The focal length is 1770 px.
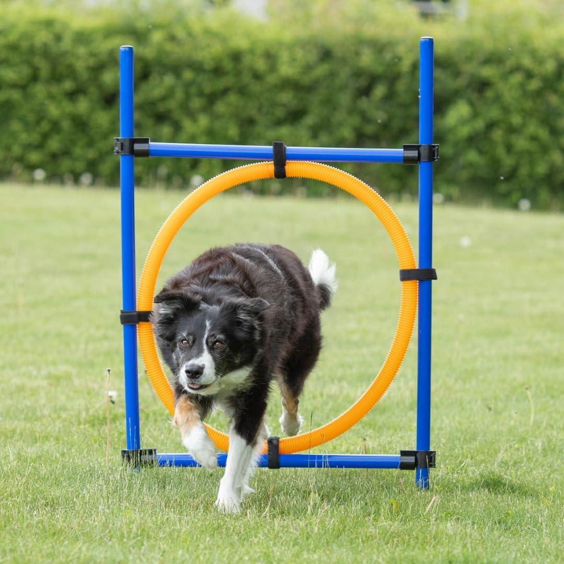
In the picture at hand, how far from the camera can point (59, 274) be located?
20.9 metres

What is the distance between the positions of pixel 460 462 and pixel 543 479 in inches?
27.7

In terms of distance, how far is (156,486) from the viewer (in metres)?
8.66

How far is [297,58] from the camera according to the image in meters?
32.9

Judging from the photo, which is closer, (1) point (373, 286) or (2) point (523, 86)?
(1) point (373, 286)

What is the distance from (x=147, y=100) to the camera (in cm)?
3256

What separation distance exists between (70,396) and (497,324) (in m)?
6.46

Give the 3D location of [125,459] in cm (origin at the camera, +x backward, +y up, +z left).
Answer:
(-932, -94, 82)

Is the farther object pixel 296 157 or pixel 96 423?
pixel 96 423

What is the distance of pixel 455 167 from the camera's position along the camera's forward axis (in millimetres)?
34094

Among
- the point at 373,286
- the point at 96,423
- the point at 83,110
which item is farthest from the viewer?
the point at 83,110

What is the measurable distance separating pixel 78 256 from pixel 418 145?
14.0 meters

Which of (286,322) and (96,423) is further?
(96,423)

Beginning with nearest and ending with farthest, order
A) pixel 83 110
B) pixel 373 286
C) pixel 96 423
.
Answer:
pixel 96 423 < pixel 373 286 < pixel 83 110

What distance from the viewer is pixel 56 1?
36.3 meters

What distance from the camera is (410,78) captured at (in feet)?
110

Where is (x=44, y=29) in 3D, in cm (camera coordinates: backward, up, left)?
(-3269, 468, 439)

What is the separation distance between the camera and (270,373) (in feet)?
28.6

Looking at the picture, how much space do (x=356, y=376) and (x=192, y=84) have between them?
19.7m

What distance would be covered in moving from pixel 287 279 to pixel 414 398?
3.88 m

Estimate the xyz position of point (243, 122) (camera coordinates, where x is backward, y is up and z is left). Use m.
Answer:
(-33.31, 3.00, 0.73)

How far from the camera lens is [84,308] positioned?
18032 mm

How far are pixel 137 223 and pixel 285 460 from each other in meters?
16.5
